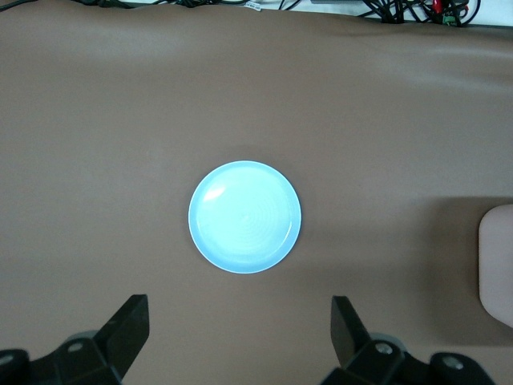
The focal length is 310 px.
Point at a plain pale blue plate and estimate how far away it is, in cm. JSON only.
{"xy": [244, 208], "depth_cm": 52.7}
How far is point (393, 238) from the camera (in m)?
0.537
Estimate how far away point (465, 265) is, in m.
0.538
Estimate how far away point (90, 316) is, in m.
0.518
